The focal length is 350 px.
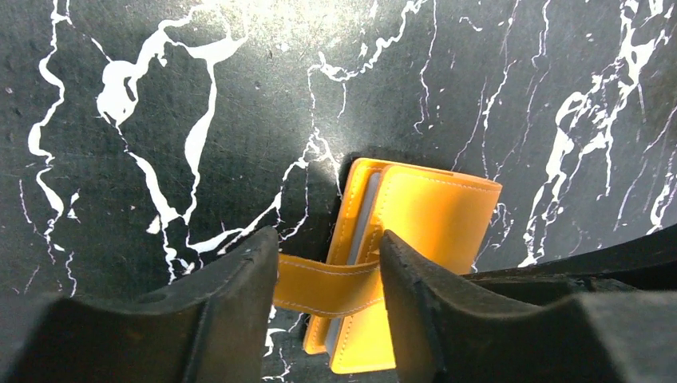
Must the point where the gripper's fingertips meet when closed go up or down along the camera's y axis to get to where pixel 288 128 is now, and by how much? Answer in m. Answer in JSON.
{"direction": "up", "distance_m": 0.044}

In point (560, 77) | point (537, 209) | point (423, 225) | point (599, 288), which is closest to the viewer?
point (599, 288)

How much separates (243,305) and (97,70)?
0.087 metres

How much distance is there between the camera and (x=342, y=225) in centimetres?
15.5

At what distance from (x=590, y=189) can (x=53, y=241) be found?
0.939ft

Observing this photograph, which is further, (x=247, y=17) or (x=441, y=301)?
(x=247, y=17)

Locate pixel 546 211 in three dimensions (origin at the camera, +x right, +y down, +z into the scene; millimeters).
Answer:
(134, 11, 214)

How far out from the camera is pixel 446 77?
0.506ft

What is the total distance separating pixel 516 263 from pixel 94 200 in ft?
0.761

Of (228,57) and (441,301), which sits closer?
(441,301)

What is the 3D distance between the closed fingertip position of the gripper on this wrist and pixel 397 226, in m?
0.031

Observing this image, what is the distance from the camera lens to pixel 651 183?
24.6cm

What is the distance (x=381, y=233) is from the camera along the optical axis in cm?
14.7

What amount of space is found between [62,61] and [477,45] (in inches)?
6.22

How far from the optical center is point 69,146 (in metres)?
0.112

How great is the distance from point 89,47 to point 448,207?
5.81 inches

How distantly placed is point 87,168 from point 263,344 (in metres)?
0.085

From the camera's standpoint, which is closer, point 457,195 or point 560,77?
point 457,195

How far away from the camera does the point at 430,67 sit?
14.9 centimetres

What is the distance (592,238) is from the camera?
244 mm

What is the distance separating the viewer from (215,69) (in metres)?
0.120

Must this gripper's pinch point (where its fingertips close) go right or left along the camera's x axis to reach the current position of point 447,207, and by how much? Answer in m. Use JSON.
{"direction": "right", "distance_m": 0.055}

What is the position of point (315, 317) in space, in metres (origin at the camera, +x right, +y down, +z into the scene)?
(-0.008, 0.061, 0.170)

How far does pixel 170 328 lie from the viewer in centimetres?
5.0

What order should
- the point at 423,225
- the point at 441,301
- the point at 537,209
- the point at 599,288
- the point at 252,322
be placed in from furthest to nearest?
the point at 537,209, the point at 423,225, the point at 599,288, the point at 252,322, the point at 441,301

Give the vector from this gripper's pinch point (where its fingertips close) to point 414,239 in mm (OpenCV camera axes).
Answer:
(40, 3, 7)

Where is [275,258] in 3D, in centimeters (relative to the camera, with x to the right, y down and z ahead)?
(-2.2, 2.5, 13.6)
